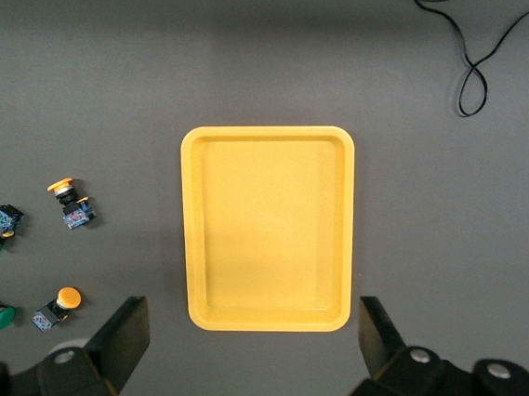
**Tell me the width of the yellow tray @ (269, 190) in the real world. Report lengths in m. Reply in plain English.**
About 0.265 m, judging by the image.

**In this picture, how far from the camera is the yellow-capped button @ (68, 297) (m)? Reply in plain English.**
0.605 m.

**How far away from the viewer does the yellow tray @ (269, 190) sit (m)? Reply in plain English.**
About 0.586 m.

